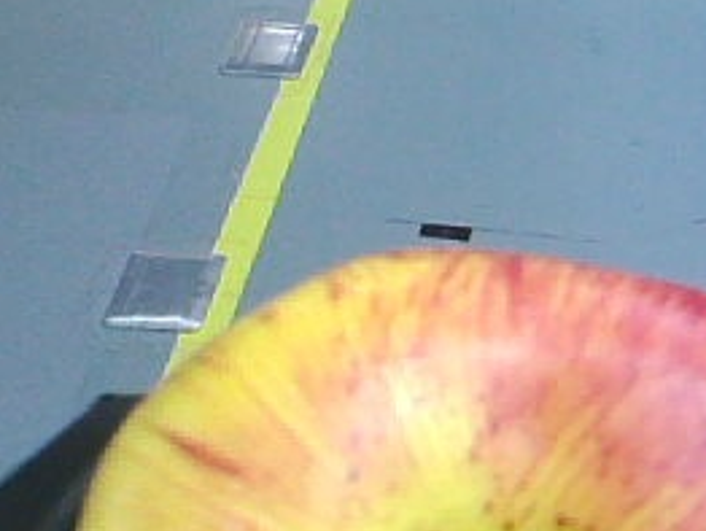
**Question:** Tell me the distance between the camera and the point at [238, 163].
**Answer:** ~5.8 ft

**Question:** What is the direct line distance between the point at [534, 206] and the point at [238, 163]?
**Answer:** ~1.3 ft

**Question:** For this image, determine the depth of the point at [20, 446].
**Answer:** ~5.0 ft

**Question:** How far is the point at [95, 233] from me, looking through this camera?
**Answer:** ~5.7 ft

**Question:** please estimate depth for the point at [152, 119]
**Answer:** ~6.1 ft

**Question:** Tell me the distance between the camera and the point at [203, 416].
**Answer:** ~0.3 ft

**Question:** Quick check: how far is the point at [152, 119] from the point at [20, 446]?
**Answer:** ~1.7 ft

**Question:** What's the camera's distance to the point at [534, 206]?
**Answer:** ~5.4 ft

